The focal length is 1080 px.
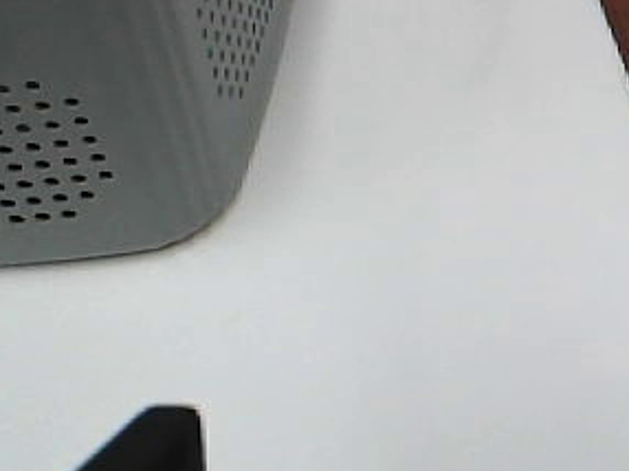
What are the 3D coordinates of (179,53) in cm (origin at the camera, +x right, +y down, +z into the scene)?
(-5.0, -6.7, 40.7)

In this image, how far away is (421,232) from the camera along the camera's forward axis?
0.464m

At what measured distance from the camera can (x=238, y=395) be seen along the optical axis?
427 mm

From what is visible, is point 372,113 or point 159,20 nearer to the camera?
point 159,20

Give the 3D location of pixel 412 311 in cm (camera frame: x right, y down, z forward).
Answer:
(4.0, 3.1, 43.9)

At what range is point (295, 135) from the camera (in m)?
0.512

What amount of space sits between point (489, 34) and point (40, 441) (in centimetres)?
28.3

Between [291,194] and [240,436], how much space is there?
119mm

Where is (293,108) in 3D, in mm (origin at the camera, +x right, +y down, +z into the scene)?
(-10, -61, 524)

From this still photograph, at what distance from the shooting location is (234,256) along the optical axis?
0.471 meters

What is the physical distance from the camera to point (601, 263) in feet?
1.446

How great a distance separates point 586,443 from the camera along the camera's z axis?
0.392m

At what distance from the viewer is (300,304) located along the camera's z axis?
0.450 meters

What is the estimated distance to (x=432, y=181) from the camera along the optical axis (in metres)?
0.482

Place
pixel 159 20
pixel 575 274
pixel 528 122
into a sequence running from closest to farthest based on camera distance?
pixel 159 20, pixel 575 274, pixel 528 122

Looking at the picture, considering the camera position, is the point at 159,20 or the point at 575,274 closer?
the point at 159,20

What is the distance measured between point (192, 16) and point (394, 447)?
17.7 centimetres

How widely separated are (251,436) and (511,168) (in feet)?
0.545

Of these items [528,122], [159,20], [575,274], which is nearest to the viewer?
[159,20]

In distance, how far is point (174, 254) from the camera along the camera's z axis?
47.6cm

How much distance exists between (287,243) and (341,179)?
42 mm
